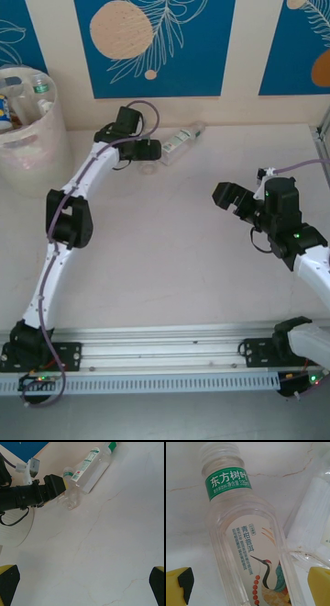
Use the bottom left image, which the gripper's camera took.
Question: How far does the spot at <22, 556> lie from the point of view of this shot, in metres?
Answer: 0.559 m

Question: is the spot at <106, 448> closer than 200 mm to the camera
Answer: nope

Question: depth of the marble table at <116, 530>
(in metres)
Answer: 0.321 m

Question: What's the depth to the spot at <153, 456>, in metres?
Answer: 0.329 m

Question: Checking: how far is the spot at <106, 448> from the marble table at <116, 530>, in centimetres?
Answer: 24.6 cm

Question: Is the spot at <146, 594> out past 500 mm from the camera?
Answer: nope

